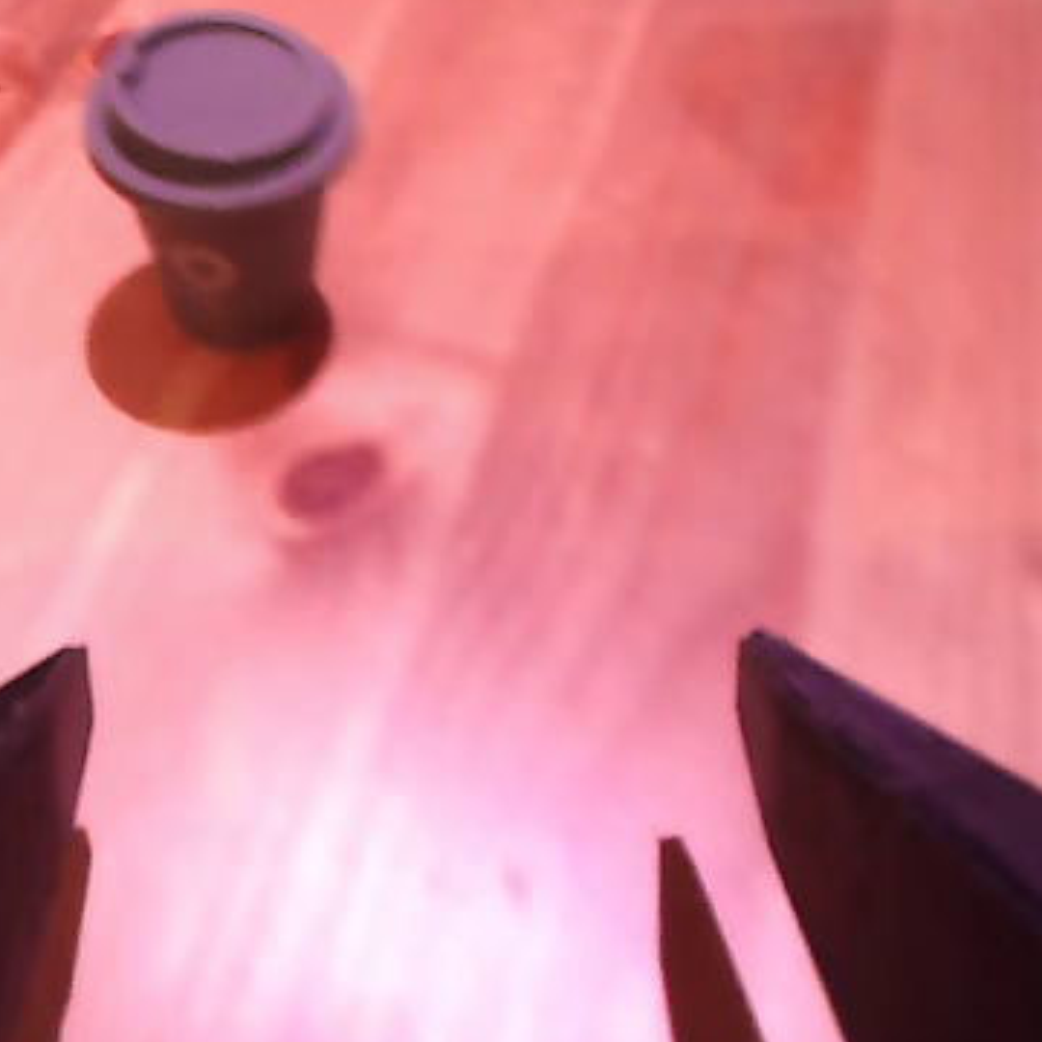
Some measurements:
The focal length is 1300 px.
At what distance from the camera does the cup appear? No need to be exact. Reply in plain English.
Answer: It's about 17 centimeters away.
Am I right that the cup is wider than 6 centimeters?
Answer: No.
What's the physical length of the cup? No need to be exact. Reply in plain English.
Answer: Maybe 5 centimeters.
